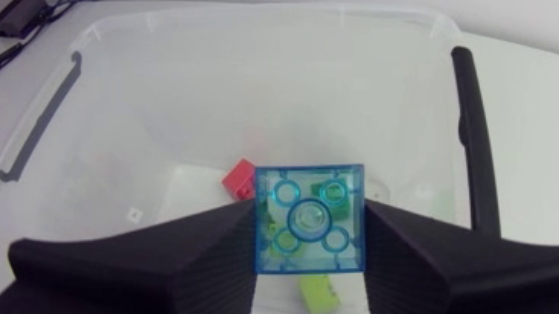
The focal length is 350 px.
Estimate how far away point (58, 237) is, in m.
0.194
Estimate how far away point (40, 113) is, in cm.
19.6
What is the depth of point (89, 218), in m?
0.235
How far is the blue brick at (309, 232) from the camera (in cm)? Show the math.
True size ≈ 3.1 cm
Edge pixels: (309, 166), (309, 273)
Size in the image = 273 - 166 = 107 px
Depth = focal length · true size / size in the image = 350 · 3.1 / 107 = 10.1 cm
